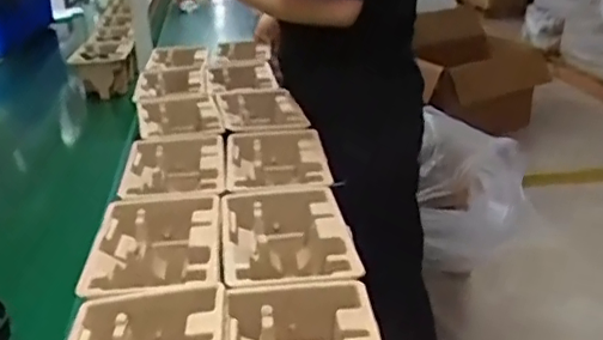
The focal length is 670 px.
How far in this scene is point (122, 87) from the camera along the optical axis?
5.359 ft

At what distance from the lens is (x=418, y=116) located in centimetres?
111.5

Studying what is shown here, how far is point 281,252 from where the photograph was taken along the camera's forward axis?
0.860m

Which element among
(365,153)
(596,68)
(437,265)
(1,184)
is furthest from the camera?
(596,68)

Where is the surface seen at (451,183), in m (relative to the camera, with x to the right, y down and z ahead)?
(0.345, 0.032, 1.535)

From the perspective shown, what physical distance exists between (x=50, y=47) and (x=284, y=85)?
4.529 feet

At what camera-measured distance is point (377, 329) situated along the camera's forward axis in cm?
59.6

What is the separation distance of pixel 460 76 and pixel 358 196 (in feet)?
5.114

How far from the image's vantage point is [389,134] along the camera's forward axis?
1171 millimetres

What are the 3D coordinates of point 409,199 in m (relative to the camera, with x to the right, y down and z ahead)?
(0.217, 0.059, 1.340)

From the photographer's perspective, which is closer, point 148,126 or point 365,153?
point 148,126

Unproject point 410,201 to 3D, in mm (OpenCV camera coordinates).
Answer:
(220, 64, 1344)

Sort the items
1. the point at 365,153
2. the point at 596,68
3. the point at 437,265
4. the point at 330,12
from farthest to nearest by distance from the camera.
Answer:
the point at 596,68
the point at 437,265
the point at 365,153
the point at 330,12

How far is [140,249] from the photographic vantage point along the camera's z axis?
0.776 metres

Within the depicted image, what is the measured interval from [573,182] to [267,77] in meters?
1.558

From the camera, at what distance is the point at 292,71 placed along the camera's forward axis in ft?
3.840

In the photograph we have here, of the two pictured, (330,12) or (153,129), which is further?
(153,129)

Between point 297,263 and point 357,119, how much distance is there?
15.52 inches

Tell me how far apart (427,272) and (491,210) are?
223 millimetres

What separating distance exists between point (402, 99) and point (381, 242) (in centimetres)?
49.5

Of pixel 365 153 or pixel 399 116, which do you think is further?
pixel 365 153

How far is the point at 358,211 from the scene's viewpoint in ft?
4.617

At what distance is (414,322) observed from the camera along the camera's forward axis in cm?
163.6
